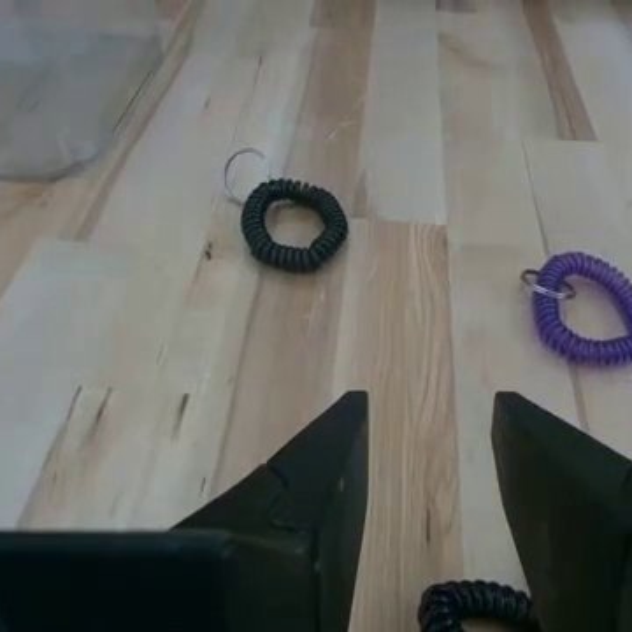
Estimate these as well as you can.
the black coil at [287, 257] gripper-relative location: left: 2.0 inches / up: 0.0 inches / forward: 5.1 inches
Euclidean distance to the purple spring keychain at [615, 351] from fingertips: 5.0 inches
